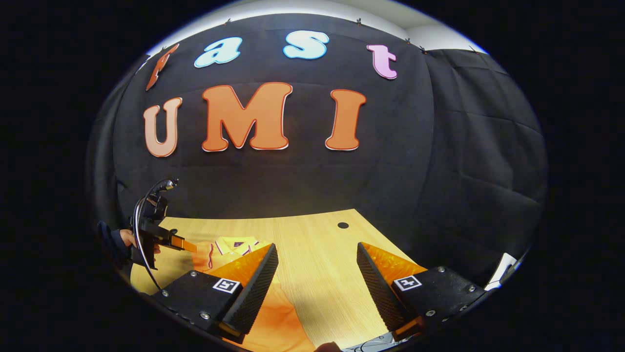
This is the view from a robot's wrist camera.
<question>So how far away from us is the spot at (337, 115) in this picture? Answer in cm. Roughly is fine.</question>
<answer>I'd say 59 centimetres.</answer>
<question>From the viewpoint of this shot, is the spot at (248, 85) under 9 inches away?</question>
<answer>No.</answer>
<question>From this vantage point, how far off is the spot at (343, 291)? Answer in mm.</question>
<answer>I'd say 314 millimetres.</answer>
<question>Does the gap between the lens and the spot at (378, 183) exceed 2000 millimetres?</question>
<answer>No.</answer>
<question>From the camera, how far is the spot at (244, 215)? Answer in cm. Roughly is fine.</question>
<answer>Estimated at 70 centimetres.</answer>
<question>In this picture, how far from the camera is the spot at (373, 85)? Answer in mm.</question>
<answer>I'd say 558 millimetres.</answer>
